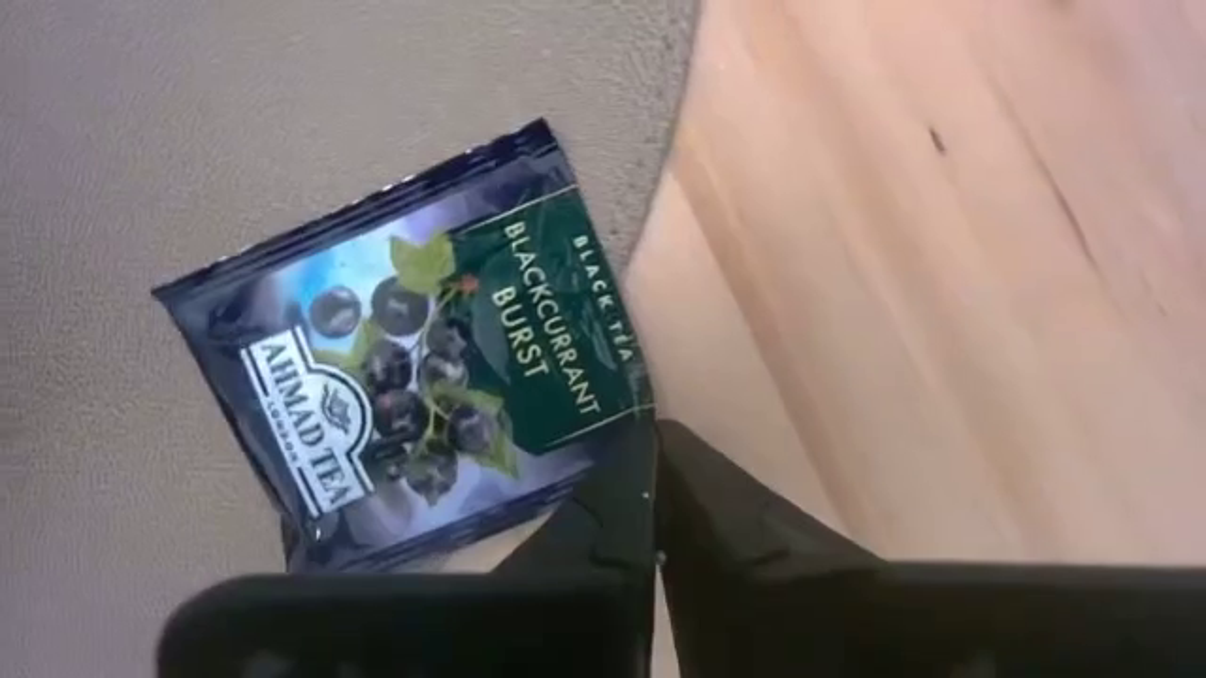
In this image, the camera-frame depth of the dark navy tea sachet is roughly 4.0 inches.
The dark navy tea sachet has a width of 2.8 inches.
